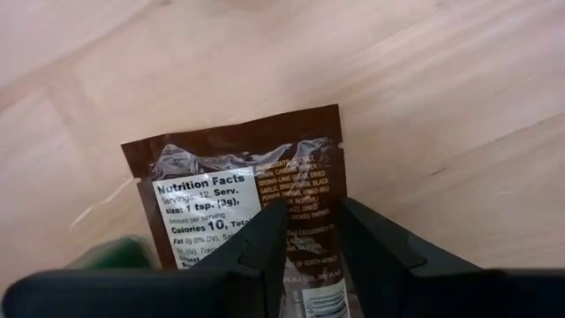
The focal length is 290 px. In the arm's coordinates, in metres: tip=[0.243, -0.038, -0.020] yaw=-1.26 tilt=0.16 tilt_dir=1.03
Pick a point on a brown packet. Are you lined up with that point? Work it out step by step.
Brown packet: pixel (238, 180)
Going straight down, the gripper lands at: (311, 211)
Error right in the image ≈ -0.026 m
Error up in the image ≈ 0.014 m
Image right, in the arm's axes = (cos(yaw), sin(yaw)) = (cos(-1.26), sin(-1.26)) = (0.306, -0.952)
Image up, in the arm's axes = (-sin(yaw), cos(yaw)) = (0.952, 0.306)
Move = error right * image right + error up * image up = -0.026 * (0.306, -0.952) + 0.014 * (0.952, 0.306) = (0.005, 0.029) m
Target = tip + move = (0.243, -0.038) + (0.005, 0.029) = (0.248, -0.009) m
Distance to move = sqrt(0.005^2 + 0.029^2) = 0.029 m
Lined up (within 0.02 m)? 0.029 >= 0.02, so no
